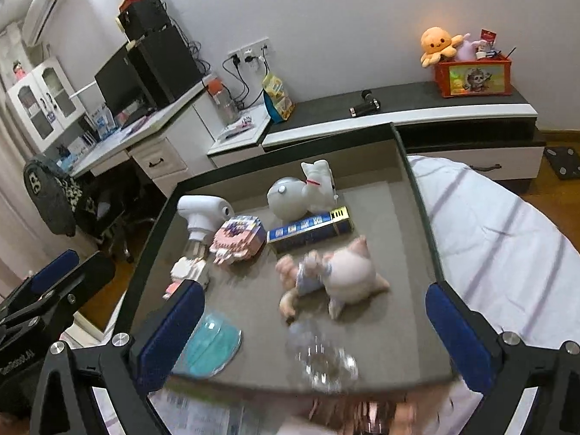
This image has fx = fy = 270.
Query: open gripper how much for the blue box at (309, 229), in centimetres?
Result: roughly 2.4 cm
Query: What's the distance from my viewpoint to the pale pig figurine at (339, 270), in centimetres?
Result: roughly 17.8 cm
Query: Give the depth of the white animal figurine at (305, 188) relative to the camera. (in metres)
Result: roughly 0.245 m
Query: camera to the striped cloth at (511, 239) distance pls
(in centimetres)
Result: roughly 17.8 cm
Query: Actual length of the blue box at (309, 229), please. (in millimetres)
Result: roughly 79 mm
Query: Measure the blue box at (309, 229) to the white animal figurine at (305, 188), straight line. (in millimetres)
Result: roughly 38 mm
